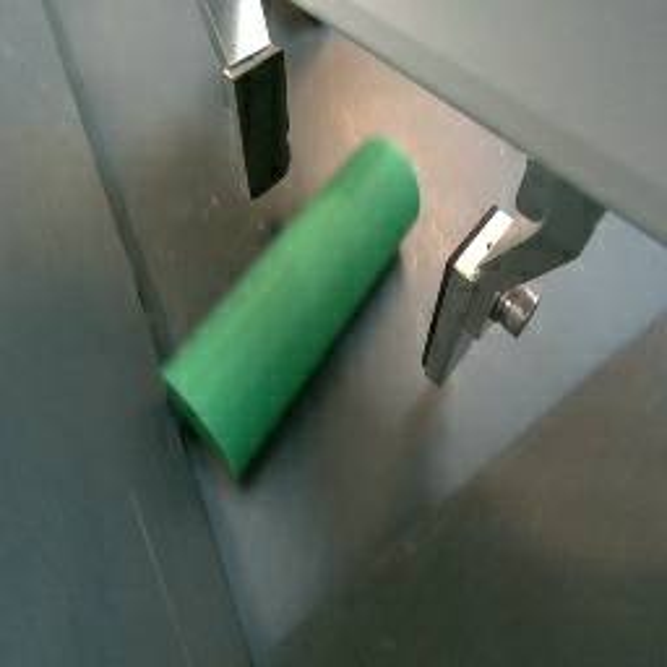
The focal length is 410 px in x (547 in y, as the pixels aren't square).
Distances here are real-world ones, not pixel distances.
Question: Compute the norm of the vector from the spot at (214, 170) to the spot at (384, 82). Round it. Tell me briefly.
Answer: Roughly 0.10 meters.

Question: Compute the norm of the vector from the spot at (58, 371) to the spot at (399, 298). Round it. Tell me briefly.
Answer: Roughly 0.12 meters.

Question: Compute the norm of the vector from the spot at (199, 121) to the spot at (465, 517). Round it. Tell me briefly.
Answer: Roughly 0.18 meters.

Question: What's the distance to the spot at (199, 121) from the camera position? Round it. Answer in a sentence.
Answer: It's about 0.20 meters away.

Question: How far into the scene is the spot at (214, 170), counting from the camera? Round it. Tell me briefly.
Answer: Around 0.19 meters.

